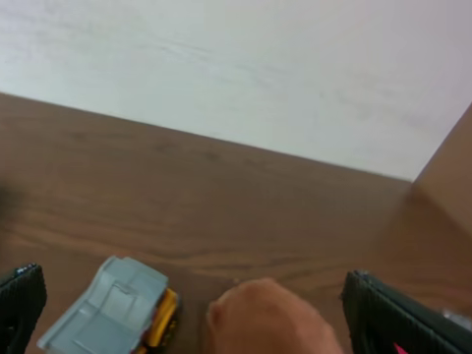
Question: Starting at the grey-yellow toy truck at 115,307 and applying the offset to the brown plush toy at 273,320 twice, on which side of the brown plush toy at 273,320 do you land, right or left?
Answer: right

Question: After a horizontal flip of the image, would the grey-yellow toy truck at 115,307 sit on the left side of the brown plush toy at 273,320?
Answer: no

